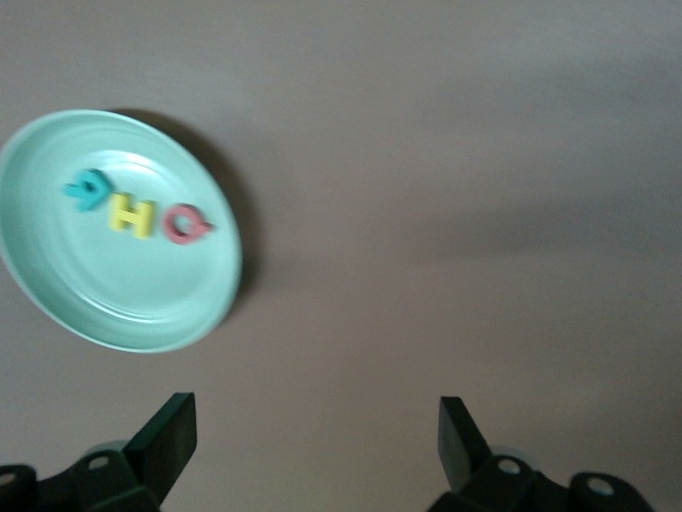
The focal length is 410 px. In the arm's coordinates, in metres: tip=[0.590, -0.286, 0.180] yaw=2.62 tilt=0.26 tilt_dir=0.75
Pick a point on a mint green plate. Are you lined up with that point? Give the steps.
Mint green plate: at (118, 310)
Going straight down, the gripper lands at: (349, 260)
Offset right in the picture ≈ -0.206 m
Offset up in the picture ≈ -0.047 m
Picture right, in the arm's axes = (cos(yaw), sin(yaw)) = (cos(2.62), sin(2.62)) = (-0.867, 0.498)
Picture up, in the arm's axes = (-sin(yaw), cos(yaw)) = (-0.498, -0.867)
Move = offset right · picture right + offset up · picture up = -0.206 · (-0.867, 0.498) + (-0.047) · (-0.498, -0.867) = (0.202, -0.062) m
Goal = tip + move = (0.590, -0.286) + (0.202, -0.062) = (0.792, -0.348) m
Length of the move = √(0.202² + (-0.062)²) = 0.211 m
Lined up (within 0.02 m)? 0.211 ≥ 0.02, so no
